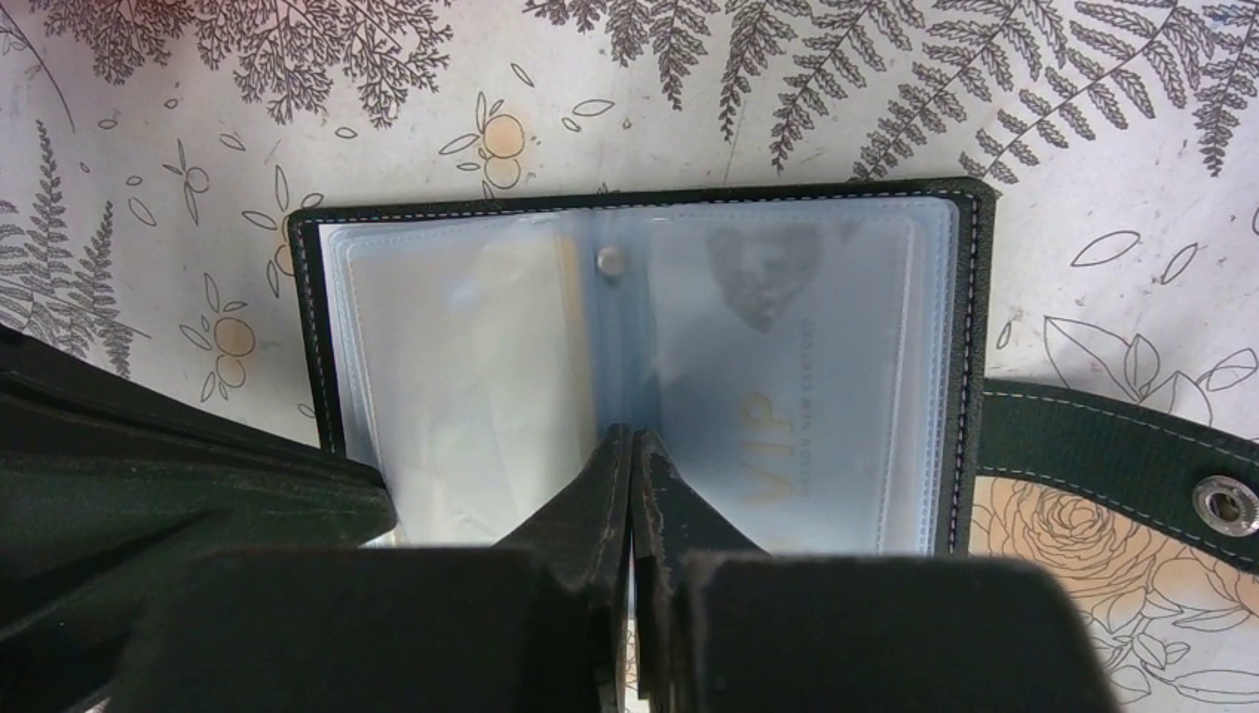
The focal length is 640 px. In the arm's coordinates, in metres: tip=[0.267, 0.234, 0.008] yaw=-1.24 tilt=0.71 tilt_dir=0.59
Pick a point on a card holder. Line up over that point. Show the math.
Card holder: pixel (749, 320)
Spot straight below the gripper: (635, 438)
Gap right in the image ≈ 0.026 m
Gap up in the image ≈ 0.029 m
Image right, in the arm's axes = (cos(yaw), sin(yaw)) = (cos(-1.24), sin(-1.24)) = (0.325, -0.946)
Image up, in the arm's axes = (-sin(yaw), cos(yaw)) = (0.946, 0.325)
Move = gap right × image right + gap up × image up = 0.026 × (0.325, -0.946) + 0.029 × (0.946, 0.325) = (0.036, -0.015) m
Target = tip + move = (0.267, 0.234) + (0.036, -0.015) = (0.303, 0.219) m
Length of the move = √(0.036² + (-0.015)²) = 0.039 m
Lined up before moving (within 0.02 m)? 0.039 ≥ 0.02, so no
